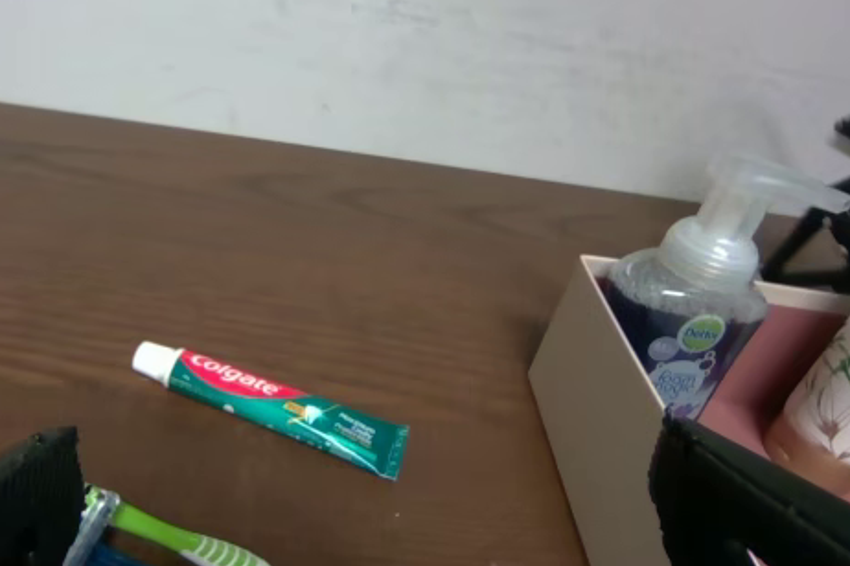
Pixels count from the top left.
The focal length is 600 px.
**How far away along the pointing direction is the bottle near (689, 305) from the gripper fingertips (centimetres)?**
17.1 centimetres

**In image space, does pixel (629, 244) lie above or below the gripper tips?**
above

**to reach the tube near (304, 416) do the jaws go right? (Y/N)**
N

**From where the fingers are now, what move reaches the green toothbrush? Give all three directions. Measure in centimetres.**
left 7.0 centimetres, then down 14.1 centimetres, then forward 9.0 centimetres

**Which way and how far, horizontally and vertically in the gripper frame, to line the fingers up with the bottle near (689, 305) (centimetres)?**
right 15.9 centimetres, then down 8.0 centimetres

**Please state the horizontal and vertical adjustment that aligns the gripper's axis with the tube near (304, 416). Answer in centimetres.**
left 2.5 centimetres, then down 13.7 centimetres

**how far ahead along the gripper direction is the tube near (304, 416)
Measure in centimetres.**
15.8 centimetres

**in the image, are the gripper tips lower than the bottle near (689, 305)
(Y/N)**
Y

